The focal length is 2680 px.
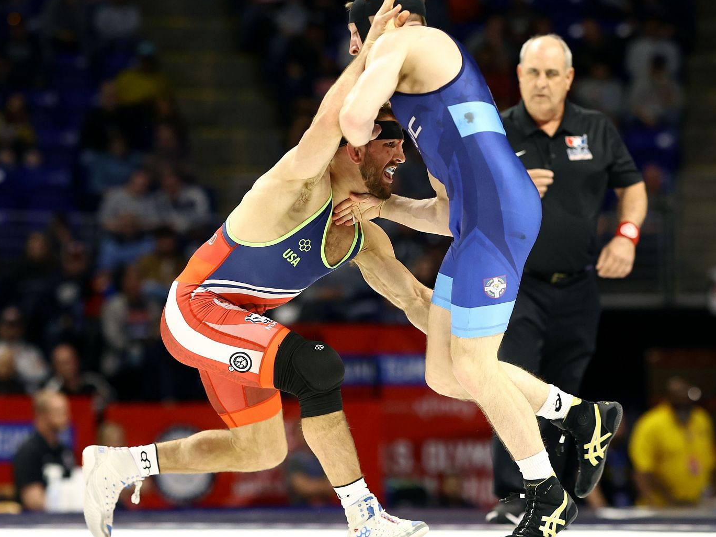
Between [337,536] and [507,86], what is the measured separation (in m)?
13.2

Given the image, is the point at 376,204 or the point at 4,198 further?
the point at 4,198

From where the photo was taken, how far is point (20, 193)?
21715mm

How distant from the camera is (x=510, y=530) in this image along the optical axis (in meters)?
10.0

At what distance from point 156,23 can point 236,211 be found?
1812cm

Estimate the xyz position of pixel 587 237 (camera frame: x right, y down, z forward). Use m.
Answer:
(0.89, -0.12, 10.43)

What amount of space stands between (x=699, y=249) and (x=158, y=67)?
231 inches

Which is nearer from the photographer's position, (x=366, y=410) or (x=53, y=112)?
(x=366, y=410)

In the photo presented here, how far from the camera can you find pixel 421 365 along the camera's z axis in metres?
17.9

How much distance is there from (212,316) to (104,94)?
14.0 m

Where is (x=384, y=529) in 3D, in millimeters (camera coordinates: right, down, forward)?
(85, 830, 8535)

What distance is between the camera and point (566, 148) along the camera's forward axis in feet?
34.6

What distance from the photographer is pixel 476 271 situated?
8153 millimetres

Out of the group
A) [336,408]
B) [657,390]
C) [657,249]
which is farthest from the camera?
[657,390]

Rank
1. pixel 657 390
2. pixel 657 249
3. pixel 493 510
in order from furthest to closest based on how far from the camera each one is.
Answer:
1. pixel 657 390
2. pixel 657 249
3. pixel 493 510

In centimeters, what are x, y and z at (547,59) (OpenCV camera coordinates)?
(73, -81, 1036)

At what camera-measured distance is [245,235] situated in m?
8.86

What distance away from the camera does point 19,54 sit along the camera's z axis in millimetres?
23696

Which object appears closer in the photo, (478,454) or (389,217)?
(389,217)

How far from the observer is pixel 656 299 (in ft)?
68.8

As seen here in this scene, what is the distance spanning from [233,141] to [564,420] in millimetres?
15930

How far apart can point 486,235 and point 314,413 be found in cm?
87

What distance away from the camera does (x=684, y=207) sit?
75.8 feet
